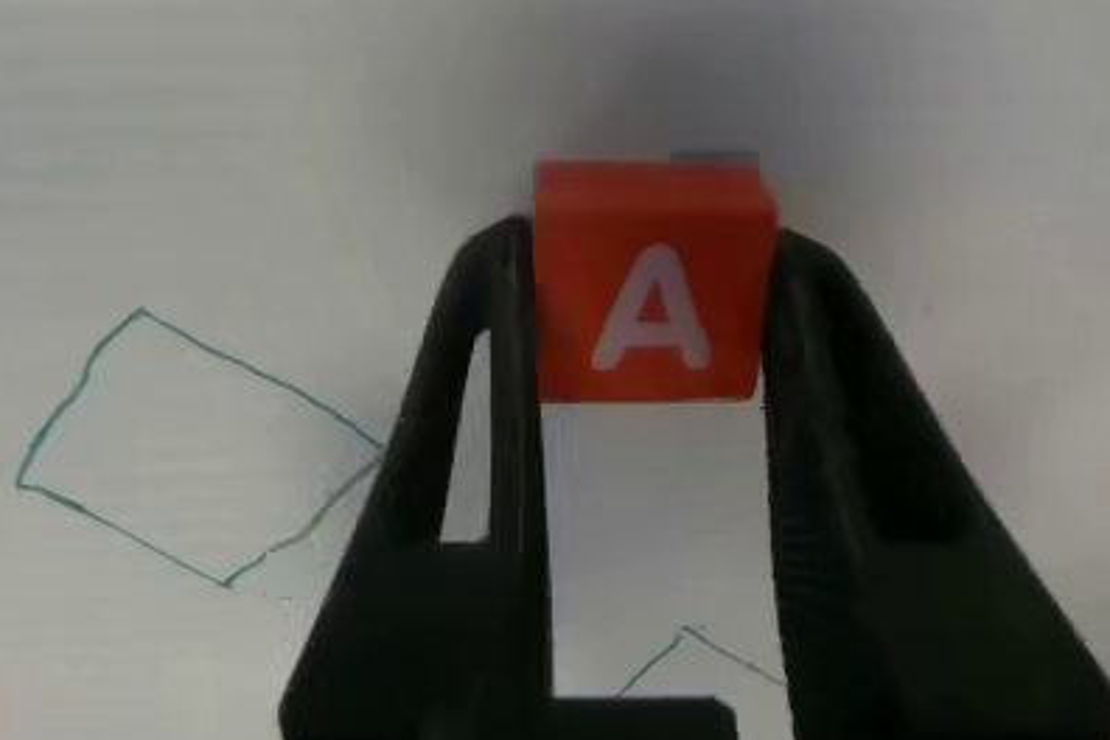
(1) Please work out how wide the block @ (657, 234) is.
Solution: 2.8 cm
